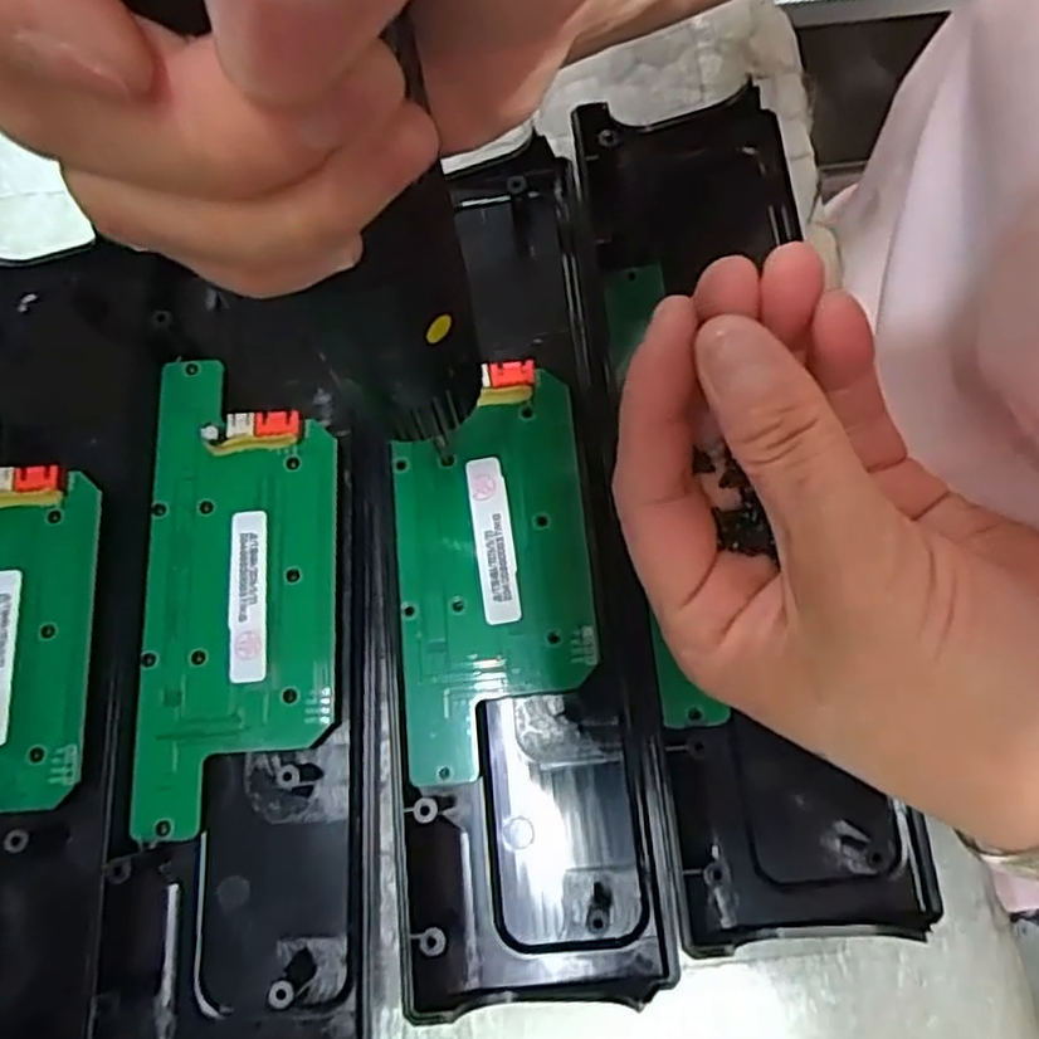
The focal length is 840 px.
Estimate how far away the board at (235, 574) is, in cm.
24.0
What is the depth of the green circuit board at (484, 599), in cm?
24.1
